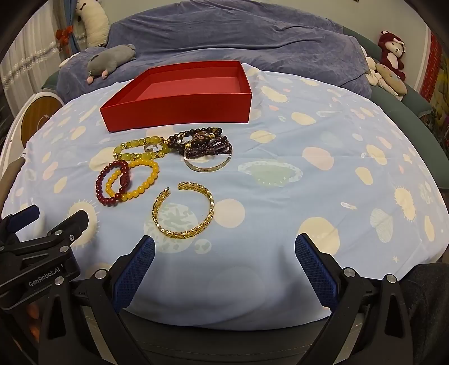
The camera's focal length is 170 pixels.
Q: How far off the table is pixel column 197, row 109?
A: 24 millimeters
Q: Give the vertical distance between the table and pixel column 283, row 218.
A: 0 millimeters
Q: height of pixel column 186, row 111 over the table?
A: 22 millimeters
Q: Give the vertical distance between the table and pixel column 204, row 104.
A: 32 millimeters
